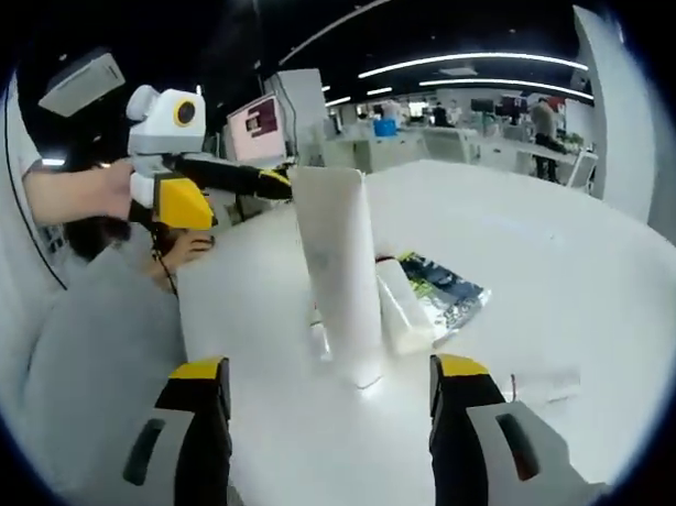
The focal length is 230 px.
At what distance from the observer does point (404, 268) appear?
331 millimetres

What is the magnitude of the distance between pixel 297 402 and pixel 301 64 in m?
5.513

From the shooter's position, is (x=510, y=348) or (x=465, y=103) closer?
(x=510, y=348)

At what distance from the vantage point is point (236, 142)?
818mm

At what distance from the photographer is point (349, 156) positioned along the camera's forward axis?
12.324ft

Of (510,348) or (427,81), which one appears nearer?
(510,348)

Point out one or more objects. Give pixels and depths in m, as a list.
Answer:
- white tube (341,274): 0.111 m

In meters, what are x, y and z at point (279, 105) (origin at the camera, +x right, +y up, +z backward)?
(-0.182, 0.474, -0.617)

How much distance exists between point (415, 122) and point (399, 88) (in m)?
0.993

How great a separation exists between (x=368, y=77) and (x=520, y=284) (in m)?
6.171

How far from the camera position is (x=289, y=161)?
69.7cm

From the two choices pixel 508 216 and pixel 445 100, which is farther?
pixel 445 100

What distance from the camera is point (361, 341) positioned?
13.4cm

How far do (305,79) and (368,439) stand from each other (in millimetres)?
5435

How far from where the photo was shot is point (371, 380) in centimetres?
15.8

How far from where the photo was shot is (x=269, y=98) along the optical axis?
0.621 meters

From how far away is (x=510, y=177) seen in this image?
2.282 ft

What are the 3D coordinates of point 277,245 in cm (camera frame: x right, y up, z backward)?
(-12.7, 1.5, -48.3)
